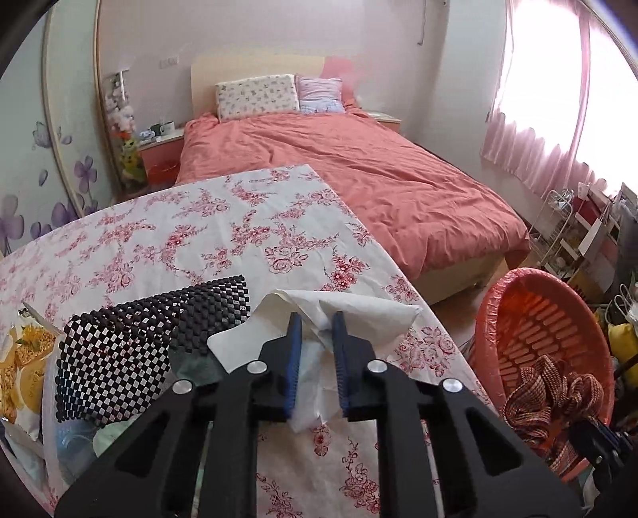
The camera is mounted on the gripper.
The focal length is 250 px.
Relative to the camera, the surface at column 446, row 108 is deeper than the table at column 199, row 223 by 1.9 m.
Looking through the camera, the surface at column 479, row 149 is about 2.0 m away.
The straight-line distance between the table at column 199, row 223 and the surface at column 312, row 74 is 2.2 m.
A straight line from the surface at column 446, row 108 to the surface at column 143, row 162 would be 3.1 m long.
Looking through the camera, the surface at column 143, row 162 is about 1.5 m away.
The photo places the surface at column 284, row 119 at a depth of 1.6 m.
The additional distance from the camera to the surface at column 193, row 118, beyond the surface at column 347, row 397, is 1.6 m.
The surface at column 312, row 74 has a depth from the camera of 1.8 m.
